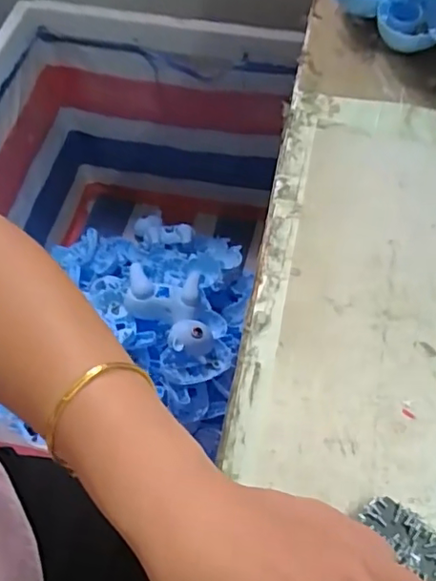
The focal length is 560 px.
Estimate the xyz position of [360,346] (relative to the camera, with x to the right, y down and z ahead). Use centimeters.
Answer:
(9.7, 4.0, 37.5)

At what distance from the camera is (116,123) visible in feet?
4.127

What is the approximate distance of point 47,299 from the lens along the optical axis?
305mm

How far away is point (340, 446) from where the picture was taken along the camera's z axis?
0.336 metres

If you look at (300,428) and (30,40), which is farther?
(30,40)

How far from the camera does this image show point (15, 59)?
115.3cm

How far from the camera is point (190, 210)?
1.412 metres

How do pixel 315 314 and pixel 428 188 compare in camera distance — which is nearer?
pixel 315 314

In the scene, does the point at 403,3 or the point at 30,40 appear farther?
the point at 30,40

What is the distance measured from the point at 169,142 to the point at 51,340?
1021mm

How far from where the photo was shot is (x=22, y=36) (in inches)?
45.74

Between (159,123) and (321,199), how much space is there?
83.3cm

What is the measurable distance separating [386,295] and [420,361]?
5.7 centimetres

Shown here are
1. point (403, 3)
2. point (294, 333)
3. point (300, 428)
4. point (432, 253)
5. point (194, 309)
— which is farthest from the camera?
point (194, 309)

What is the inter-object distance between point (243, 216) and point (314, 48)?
0.776m

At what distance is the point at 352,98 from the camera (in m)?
0.518

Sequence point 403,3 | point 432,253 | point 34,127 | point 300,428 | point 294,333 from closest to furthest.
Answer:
point 300,428, point 294,333, point 432,253, point 403,3, point 34,127

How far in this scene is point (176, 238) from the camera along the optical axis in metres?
1.290

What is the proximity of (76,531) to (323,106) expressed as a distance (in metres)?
0.480

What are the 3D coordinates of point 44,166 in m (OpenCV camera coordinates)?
(-0.383, -0.258, 1.354)

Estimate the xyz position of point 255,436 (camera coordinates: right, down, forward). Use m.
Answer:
(0.024, 0.094, 0.344)

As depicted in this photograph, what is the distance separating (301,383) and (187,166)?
1.006 meters

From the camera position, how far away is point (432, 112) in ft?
1.666
